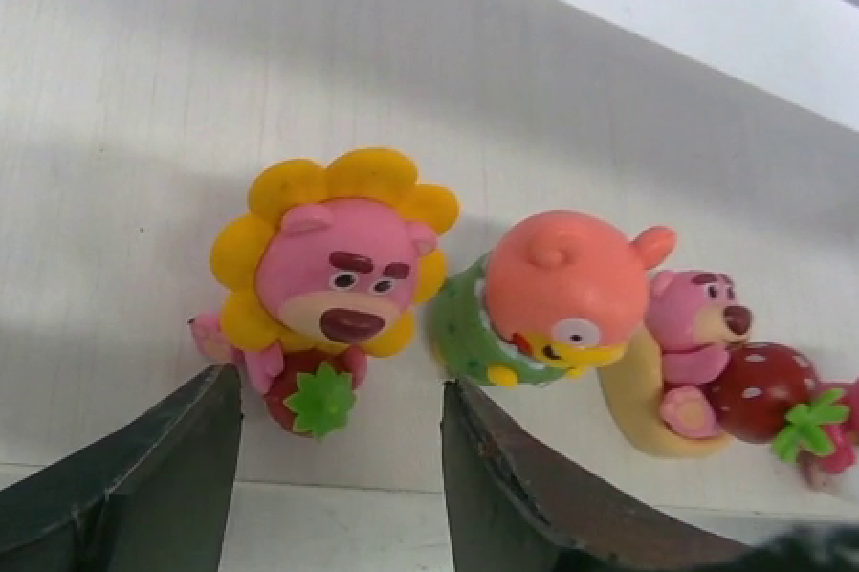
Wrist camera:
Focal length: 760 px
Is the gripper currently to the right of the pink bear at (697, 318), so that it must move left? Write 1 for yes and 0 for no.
0
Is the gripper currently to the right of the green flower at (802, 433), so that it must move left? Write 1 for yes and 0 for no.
0
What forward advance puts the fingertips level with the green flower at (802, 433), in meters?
0.026
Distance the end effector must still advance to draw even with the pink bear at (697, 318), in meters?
0.063
